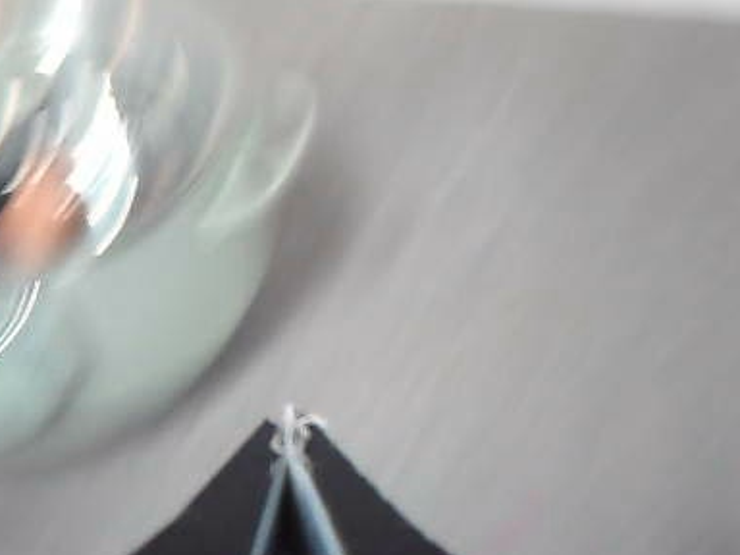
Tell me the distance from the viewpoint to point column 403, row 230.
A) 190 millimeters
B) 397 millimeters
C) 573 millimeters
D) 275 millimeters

C

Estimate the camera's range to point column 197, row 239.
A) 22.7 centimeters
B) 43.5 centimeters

B

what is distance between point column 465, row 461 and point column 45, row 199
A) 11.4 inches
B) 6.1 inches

A

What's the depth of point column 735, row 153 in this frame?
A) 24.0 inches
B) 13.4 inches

A

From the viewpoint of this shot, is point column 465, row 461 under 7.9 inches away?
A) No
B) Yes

A

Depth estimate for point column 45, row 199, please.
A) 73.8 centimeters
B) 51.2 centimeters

B

